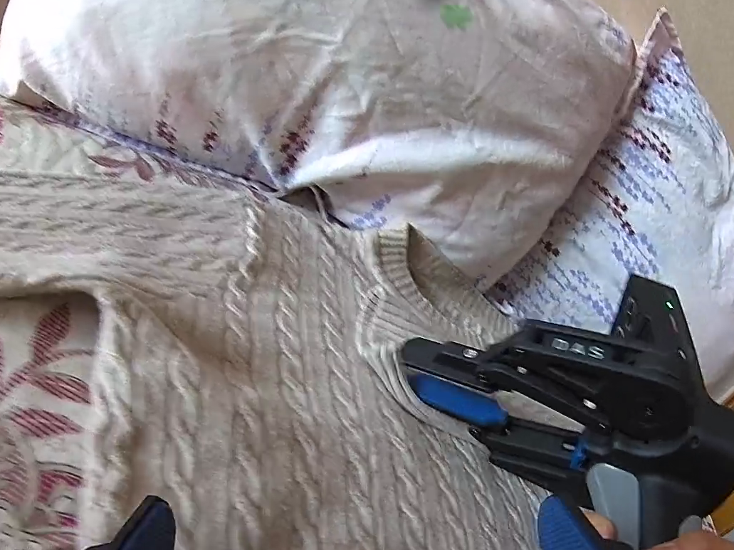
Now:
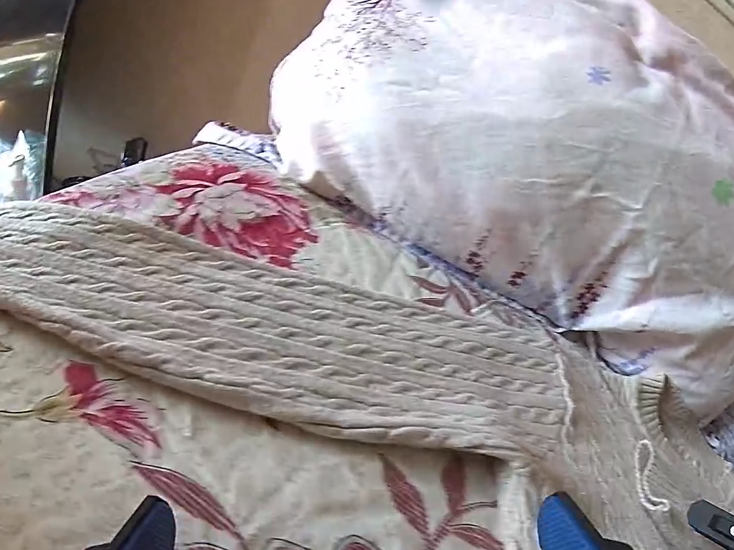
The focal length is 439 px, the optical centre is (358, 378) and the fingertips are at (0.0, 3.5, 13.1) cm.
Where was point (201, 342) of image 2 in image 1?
out of view
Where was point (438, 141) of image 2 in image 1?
[115, 19]
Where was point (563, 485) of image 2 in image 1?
[197, 327]
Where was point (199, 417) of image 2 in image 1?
out of view
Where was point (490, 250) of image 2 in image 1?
[173, 115]
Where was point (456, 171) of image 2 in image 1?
[132, 44]
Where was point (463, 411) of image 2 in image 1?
[75, 258]
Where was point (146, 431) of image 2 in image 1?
out of view
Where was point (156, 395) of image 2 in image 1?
out of view
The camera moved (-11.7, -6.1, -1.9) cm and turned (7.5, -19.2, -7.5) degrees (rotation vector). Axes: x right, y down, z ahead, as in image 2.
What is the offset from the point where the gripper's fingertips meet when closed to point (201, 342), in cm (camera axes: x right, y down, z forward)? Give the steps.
Same point in image 1: out of view, so can't triangulate
Depth by eye ≈ 19.0 cm
Right of the camera ≈ -7.2 cm
Down from the camera ≈ -1.7 cm
From the fingertips = (right, down, depth) − fingertips = (-7.2, -1.7, 19.0) − (0.0, 3.5, 13.1) = (-7.2, -5.2, 5.9) cm
Would the fingertips close on that exact spot? no
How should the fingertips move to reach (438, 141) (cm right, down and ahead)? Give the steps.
Same point in image 1: (115, 19)
Lens distortion: too large to triangulate
Depth by eye ≈ 27.7 cm
Right of the camera ≈ 5.7 cm
Down from the camera ≈ -17.0 cm
From the fingertips = (right, down, depth) − fingertips = (5.7, -17.0, 27.7) − (0.0, 3.5, 13.1) = (5.7, -20.5, 14.6) cm
Would the fingertips close on that exact spot? no
